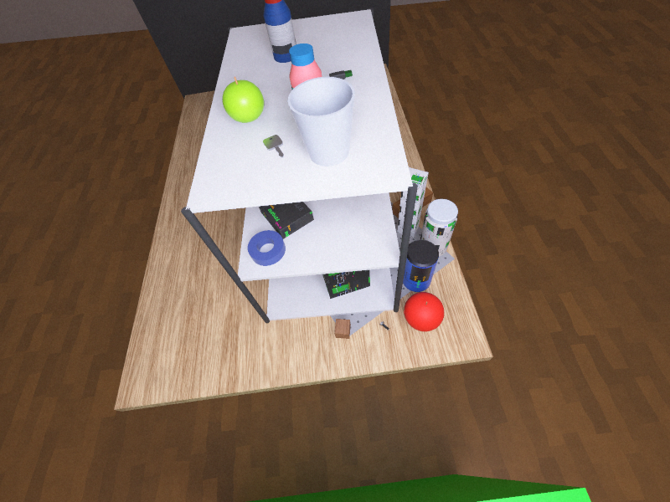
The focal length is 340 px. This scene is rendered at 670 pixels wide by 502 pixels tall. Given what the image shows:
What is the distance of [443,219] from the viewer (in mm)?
691

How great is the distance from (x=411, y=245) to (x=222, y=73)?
482 millimetres

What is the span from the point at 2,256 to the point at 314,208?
7.587 feet

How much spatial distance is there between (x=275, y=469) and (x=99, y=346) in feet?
3.376

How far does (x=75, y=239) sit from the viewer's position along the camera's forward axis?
1.983 metres

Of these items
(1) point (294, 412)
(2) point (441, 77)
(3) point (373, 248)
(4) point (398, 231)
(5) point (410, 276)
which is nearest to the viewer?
(3) point (373, 248)

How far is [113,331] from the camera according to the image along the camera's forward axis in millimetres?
1636

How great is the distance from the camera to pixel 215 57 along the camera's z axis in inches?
47.16

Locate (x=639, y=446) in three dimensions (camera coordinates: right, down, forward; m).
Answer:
(1.078, 0.693, 1.192)

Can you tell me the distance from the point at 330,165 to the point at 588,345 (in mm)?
1499

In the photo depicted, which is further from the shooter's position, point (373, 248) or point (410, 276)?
point (410, 276)

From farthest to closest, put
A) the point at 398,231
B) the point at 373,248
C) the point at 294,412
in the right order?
the point at 294,412
the point at 398,231
the point at 373,248

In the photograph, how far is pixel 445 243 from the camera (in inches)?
29.95

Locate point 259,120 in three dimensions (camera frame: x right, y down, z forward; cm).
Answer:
(-11.7, -20.1, 51.9)

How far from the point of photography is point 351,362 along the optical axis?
696 millimetres

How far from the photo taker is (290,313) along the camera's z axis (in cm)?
76.1

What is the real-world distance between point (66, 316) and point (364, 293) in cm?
172.6

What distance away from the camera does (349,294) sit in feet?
2.530

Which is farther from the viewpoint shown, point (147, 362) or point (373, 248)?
point (147, 362)

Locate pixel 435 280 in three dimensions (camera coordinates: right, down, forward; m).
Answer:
(0.233, 0.069, 0.777)

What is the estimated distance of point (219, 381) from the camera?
0.702 metres

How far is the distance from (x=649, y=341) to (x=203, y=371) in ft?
5.575
